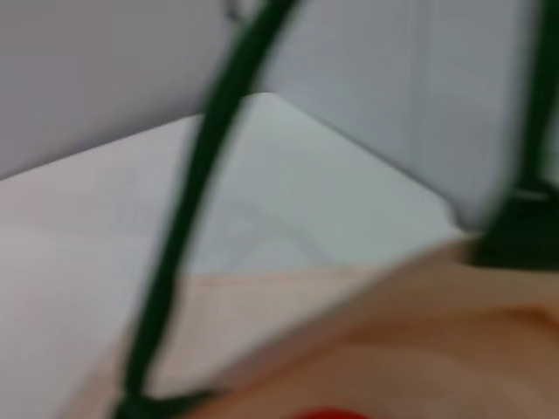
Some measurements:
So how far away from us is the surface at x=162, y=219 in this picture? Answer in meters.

0.565 m.

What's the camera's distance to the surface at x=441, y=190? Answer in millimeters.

505 mm.

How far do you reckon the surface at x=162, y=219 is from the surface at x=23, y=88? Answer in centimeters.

29.9 cm.

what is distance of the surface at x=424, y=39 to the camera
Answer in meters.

0.455 m.

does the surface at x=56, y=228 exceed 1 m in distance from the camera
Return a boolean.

False

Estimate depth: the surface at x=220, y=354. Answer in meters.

0.400 m.

